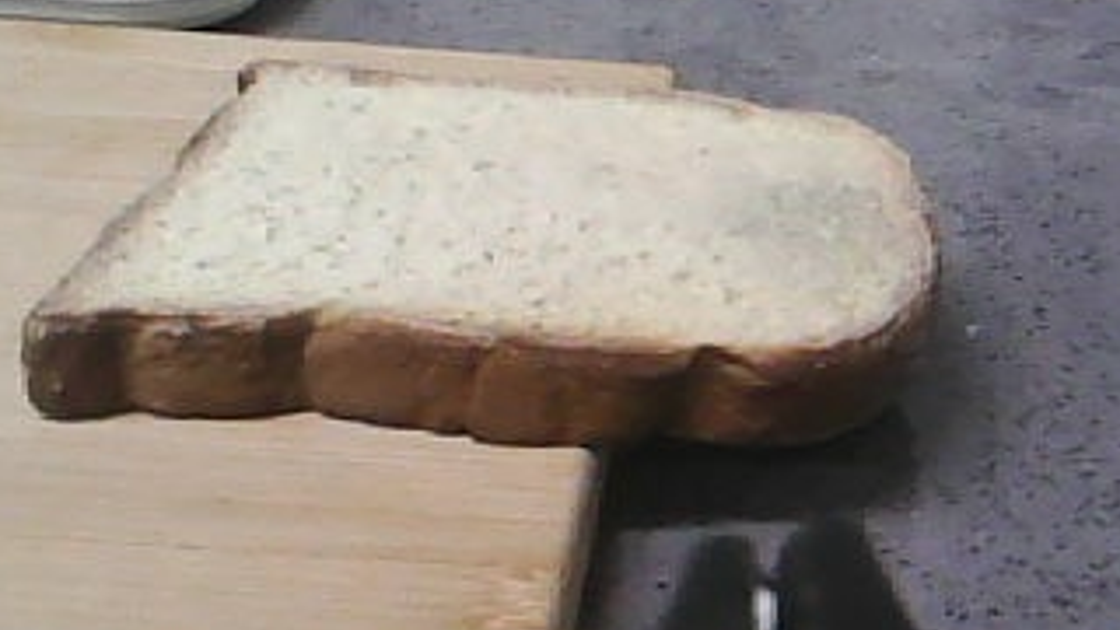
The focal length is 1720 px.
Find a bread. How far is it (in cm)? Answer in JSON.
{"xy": [509, 253], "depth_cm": 28.5}
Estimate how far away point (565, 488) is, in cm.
25.3
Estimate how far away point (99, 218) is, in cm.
32.7
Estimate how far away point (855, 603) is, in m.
0.10
